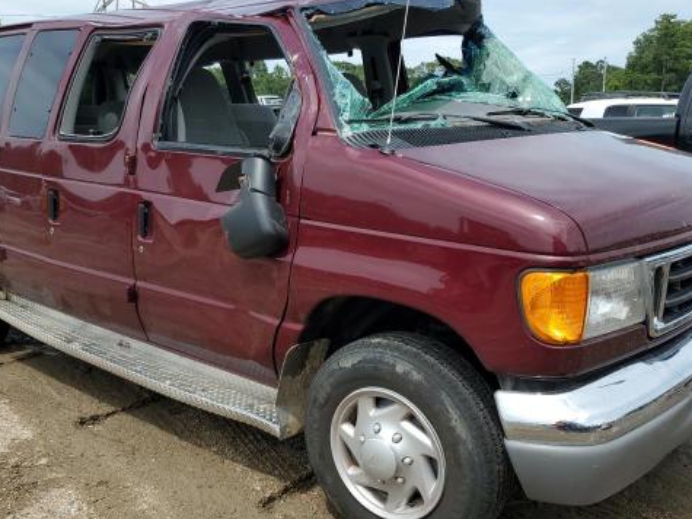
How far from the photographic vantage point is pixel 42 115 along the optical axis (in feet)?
14.1

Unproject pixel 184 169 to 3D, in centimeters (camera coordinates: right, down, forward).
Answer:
(-70, -39, 339)

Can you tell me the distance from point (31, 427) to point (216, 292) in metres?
1.54

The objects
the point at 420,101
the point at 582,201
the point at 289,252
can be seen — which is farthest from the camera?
the point at 420,101

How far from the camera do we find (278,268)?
3.08 metres

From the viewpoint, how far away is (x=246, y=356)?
11.0ft

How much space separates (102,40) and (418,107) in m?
1.75

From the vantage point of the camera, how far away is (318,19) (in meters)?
3.38

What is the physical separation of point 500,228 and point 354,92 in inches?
40.9

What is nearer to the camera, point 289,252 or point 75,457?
point 289,252

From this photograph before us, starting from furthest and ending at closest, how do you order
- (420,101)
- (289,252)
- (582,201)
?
(420,101) → (289,252) → (582,201)

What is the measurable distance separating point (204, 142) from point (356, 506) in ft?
5.80

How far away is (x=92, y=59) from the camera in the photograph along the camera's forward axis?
13.6 feet

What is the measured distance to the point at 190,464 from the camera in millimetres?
3637

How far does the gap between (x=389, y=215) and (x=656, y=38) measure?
84.7 metres

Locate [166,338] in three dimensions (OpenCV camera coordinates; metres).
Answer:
(-0.86, 0.38, 3.72)

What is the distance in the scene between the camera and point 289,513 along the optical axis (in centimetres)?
318

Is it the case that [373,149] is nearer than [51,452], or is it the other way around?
[373,149]

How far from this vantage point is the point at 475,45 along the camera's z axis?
4434 mm

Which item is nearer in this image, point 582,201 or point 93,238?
point 582,201

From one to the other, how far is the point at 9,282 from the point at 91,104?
1.34 meters

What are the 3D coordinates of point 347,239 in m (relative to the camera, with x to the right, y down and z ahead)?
(0.01, -0.07, 2.85)

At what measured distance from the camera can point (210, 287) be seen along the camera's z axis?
337 cm
